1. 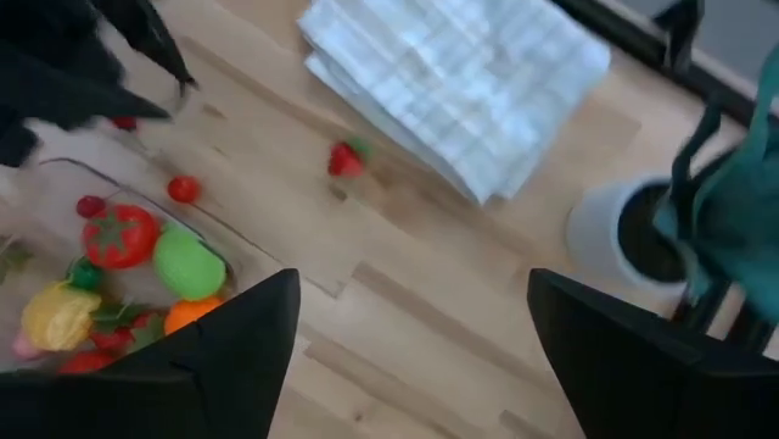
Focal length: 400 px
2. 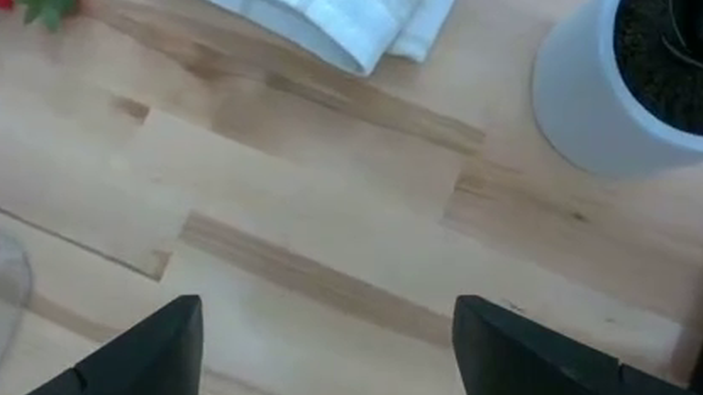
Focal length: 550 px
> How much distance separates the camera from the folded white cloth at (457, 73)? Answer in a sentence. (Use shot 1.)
The camera's distance to the folded white cloth at (457, 73) comes out to 14.4 inches.
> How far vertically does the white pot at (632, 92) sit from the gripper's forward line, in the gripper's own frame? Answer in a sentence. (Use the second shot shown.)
From the hand camera's perspective, the white pot at (632, 92) is offset from the gripper centerline by 1.1 inches up.
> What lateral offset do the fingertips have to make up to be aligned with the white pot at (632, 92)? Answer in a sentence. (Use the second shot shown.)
In the left-right direction, the white pot at (632, 92) is displaced from the claw by 5.3 inches to the right.
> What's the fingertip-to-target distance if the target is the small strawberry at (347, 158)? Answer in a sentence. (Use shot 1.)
The small strawberry at (347, 158) lies roughly 11.1 inches from the fingertips.
